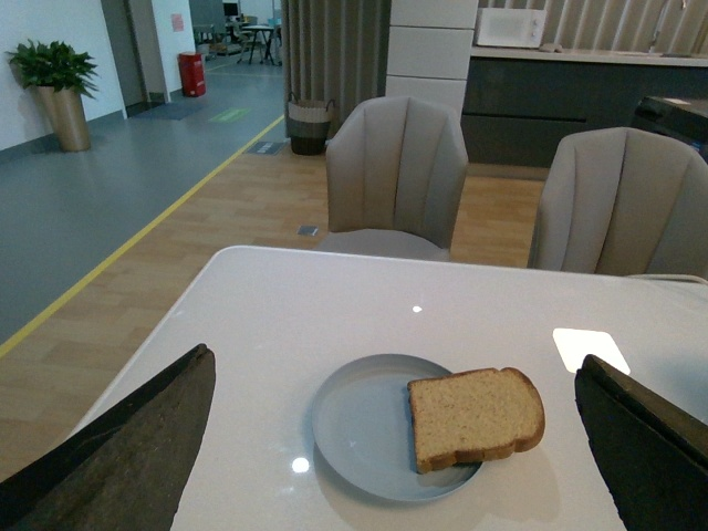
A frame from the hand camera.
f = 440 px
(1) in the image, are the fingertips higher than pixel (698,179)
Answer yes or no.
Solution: No.
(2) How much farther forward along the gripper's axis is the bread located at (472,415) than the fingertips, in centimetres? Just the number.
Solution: 25.8
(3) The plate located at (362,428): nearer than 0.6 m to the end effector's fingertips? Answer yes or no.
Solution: Yes.
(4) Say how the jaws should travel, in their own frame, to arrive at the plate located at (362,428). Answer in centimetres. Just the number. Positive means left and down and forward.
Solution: -0.2, 33.9, 26.9
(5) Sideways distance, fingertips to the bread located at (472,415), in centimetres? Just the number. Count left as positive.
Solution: -12.1
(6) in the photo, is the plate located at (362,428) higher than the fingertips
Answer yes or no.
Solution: No.
